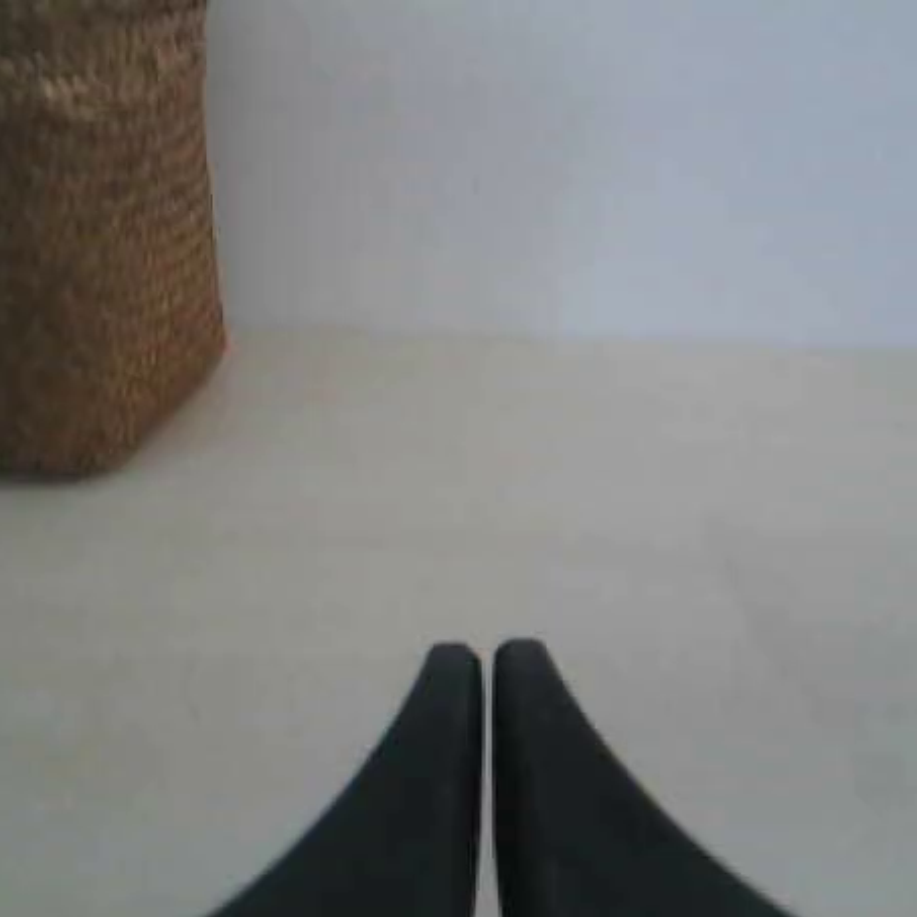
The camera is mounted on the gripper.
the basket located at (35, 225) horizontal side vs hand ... left
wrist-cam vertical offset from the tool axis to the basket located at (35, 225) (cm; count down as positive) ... -1
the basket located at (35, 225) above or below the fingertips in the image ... above
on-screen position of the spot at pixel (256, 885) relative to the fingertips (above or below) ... below
